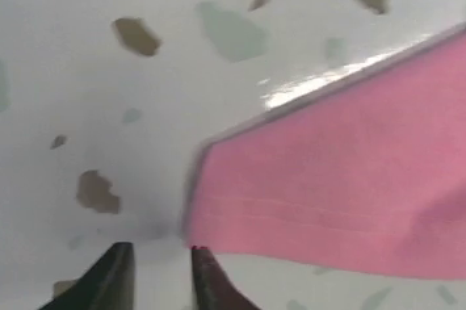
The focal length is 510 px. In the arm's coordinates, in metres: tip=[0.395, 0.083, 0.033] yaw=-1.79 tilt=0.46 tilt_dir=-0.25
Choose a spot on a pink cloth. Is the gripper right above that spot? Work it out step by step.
Pink cloth: at (450, 166)
Going straight down, the gripper lands at: (162, 222)
Offset right in the image ≈ 0.092 m
Offset up in the image ≈ 0.018 m
Image right, in the arm's axes = (cos(yaw), sin(yaw)) = (cos(-1.79), sin(-1.79)) = (-0.217, -0.976)
Image up, in the arm's axes = (-sin(yaw), cos(yaw)) = (0.976, -0.217)
Move = offset right · image right + offset up · image up = 0.092 · (-0.217, -0.976) + 0.018 · (0.976, -0.217) = (-0.002, -0.094) m
New position = tip + move = (0.395, 0.083) + (-0.002, -0.094) = (0.393, -0.011) m
Distance to move = √((-0.002)² + (-0.094)²) = 0.094 m
Lined up (within 0.02 m)? 0.094 ≥ 0.02, so no
